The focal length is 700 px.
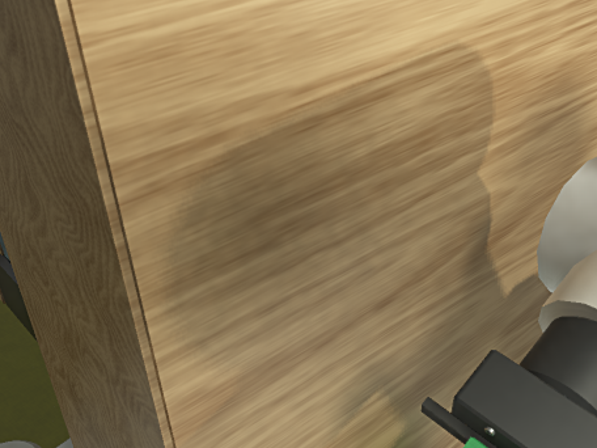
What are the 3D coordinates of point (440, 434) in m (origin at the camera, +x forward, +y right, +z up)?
(0.530, 0.108, -0.159)

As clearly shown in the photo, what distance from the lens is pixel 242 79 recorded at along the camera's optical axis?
30.2cm

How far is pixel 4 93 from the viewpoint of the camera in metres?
0.337

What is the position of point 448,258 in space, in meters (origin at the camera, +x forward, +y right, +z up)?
(0.455, 0.097, -0.022)

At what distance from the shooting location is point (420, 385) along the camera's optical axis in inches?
19.18

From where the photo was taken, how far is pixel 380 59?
0.353 meters

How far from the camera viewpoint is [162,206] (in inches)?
11.71

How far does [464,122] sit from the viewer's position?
0.416 meters

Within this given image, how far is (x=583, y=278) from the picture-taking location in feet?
1.170

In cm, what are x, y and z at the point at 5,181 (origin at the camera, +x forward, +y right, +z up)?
(40.5, -17.1, 2.5)

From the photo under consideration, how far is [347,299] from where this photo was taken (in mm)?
401

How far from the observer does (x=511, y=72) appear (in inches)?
16.91
